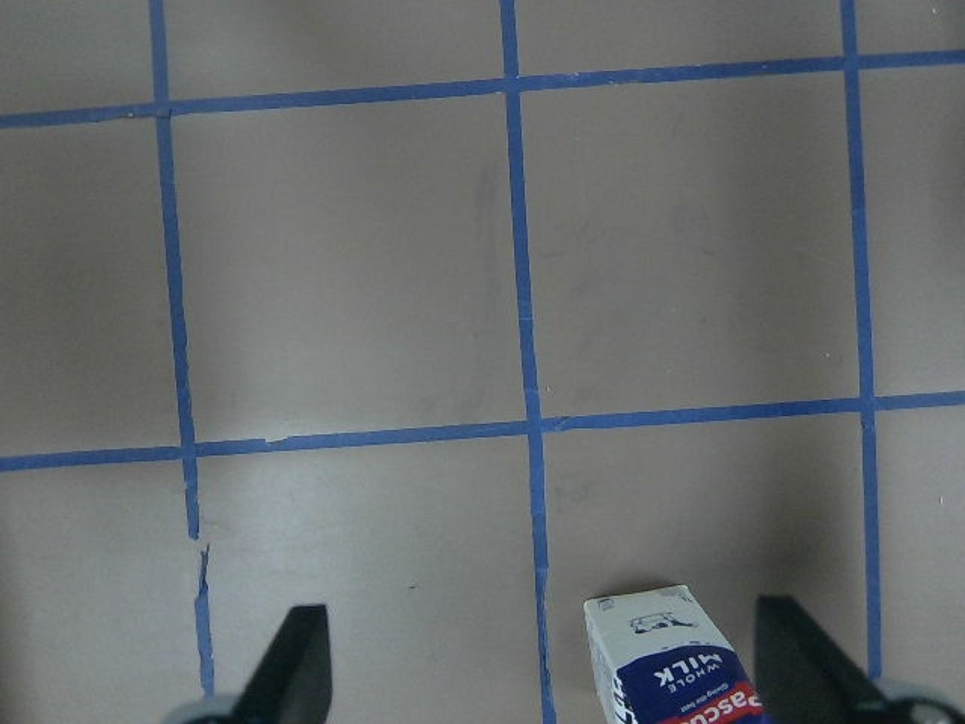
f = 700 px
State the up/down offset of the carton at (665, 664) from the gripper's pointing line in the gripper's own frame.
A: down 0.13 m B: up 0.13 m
A: down 0.13 m

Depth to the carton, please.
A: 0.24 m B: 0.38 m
B: 0.38 m

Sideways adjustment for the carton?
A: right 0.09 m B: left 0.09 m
A: right 0.09 m

